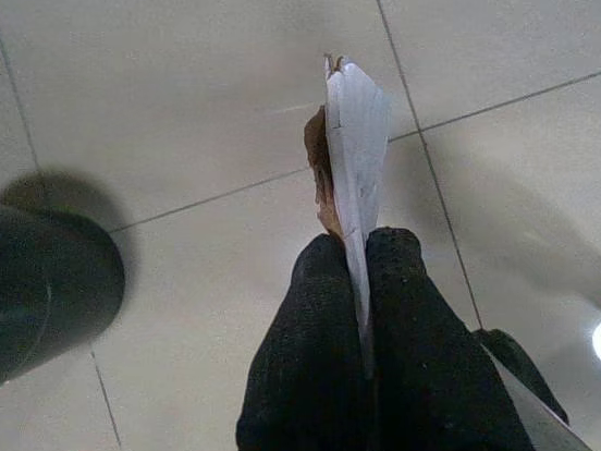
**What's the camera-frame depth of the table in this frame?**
I can't see the table here.

